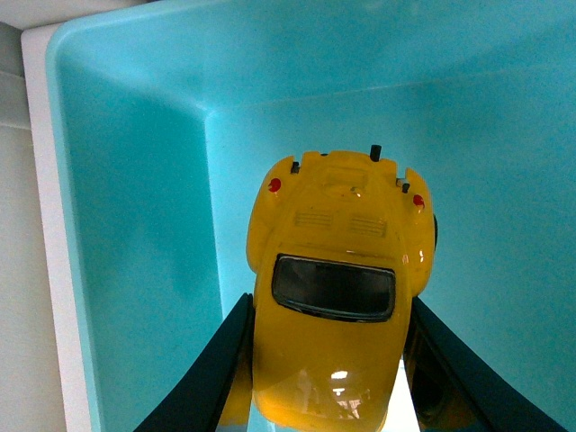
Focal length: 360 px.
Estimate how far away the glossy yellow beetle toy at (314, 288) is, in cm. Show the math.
Real span ~ 3.8 cm
Endpoints: (255, 288), (423, 288)
Span in pixels = 423 - 255 = 168 px
Distance from the camera = focal length * real span / span in pixels = 360 * 3.8 / 168 = 8.1 cm
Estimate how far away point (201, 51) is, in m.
0.148
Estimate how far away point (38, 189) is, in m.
0.267
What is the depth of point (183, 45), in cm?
14.2
